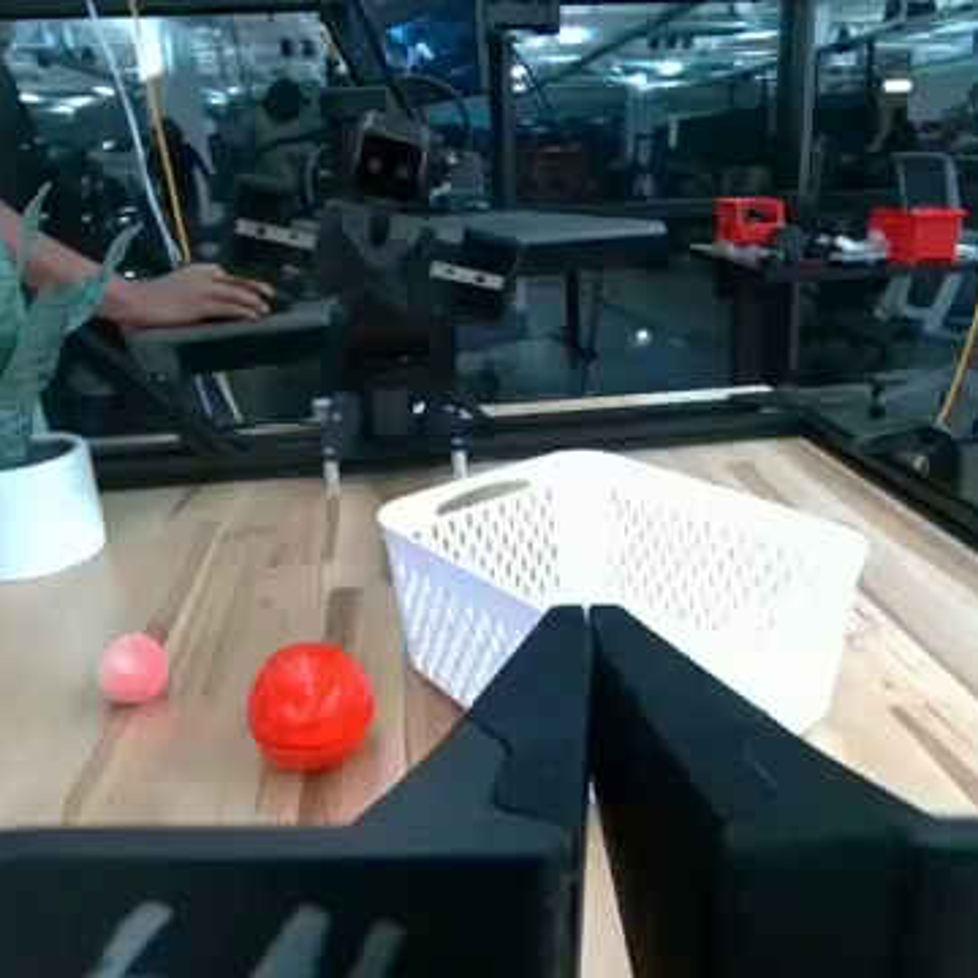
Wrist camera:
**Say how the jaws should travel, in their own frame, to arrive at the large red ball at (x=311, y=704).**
3.7 inches left; 6.2 inches down; 8.5 inches forward

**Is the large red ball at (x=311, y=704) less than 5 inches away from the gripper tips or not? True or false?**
false

